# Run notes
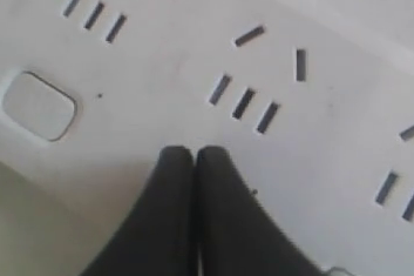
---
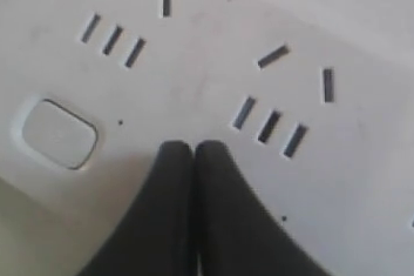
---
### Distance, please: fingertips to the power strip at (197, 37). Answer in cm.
4 centimeters

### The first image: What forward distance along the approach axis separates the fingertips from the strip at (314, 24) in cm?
2 centimeters

